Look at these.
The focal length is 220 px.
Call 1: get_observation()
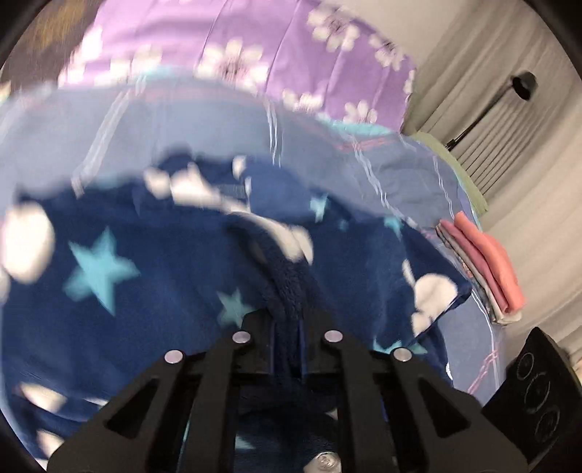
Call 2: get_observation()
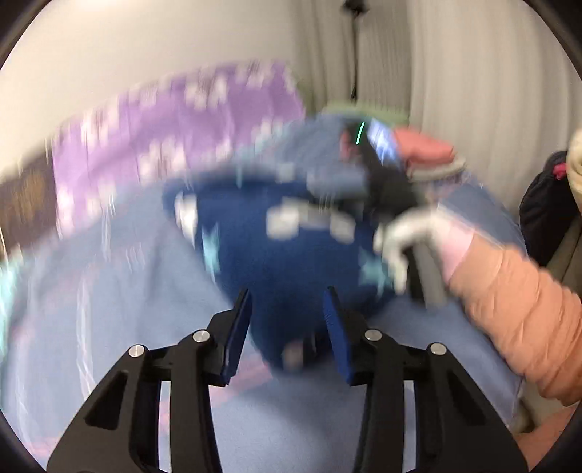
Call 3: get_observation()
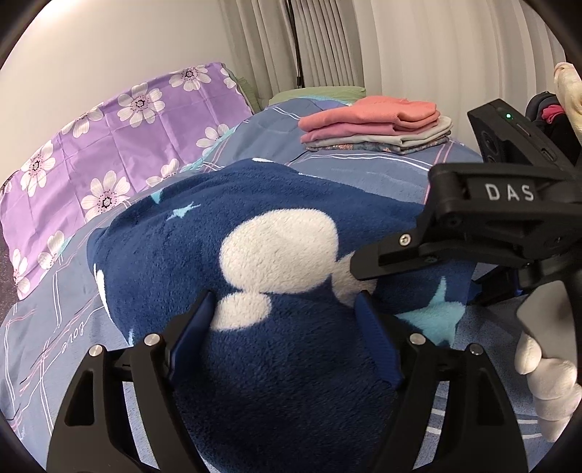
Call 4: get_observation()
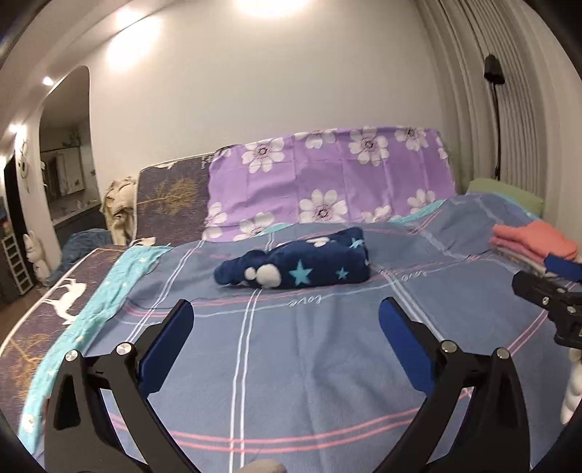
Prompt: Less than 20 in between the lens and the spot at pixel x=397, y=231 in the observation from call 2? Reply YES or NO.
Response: YES

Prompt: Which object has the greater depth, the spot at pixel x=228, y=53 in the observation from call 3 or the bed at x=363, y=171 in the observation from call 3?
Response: My answer is the spot at pixel x=228, y=53 in the observation from call 3.

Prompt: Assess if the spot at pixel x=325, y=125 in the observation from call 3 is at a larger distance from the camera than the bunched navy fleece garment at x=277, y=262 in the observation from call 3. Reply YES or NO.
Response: YES

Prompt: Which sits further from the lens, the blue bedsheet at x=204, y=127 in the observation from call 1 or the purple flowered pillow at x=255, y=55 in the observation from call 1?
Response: I'd go with the purple flowered pillow.

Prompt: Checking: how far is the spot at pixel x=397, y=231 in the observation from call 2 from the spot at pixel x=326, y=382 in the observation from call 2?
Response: They're about 6.1 in apart.

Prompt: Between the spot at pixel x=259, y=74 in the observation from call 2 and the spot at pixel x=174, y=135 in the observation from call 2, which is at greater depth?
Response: the spot at pixel x=259, y=74 in the observation from call 2

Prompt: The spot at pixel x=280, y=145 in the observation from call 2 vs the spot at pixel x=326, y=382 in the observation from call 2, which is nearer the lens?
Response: The spot at pixel x=326, y=382 in the observation from call 2 is closer.

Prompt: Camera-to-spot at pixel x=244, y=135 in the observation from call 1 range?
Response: Its depth is about 14.2 in.

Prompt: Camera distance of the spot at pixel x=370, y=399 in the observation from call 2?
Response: Estimated at 1.9 in.

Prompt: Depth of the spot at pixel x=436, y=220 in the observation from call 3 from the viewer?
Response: I'd estimate 2.5 in.

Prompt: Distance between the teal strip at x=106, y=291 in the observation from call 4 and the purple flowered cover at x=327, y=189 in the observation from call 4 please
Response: Approximately 42.1 in.

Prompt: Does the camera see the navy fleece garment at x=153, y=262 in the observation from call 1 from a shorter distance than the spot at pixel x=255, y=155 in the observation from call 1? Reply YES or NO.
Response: YES

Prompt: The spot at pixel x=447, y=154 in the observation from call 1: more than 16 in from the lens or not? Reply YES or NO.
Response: YES

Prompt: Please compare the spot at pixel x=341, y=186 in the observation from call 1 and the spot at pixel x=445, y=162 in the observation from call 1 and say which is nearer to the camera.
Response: That would be the spot at pixel x=341, y=186 in the observation from call 1.

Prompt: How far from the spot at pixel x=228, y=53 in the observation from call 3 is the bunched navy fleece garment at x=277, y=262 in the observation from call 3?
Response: Somewhere around 65.3 in.

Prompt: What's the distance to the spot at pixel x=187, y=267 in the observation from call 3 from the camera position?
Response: It's 4.8 in away.

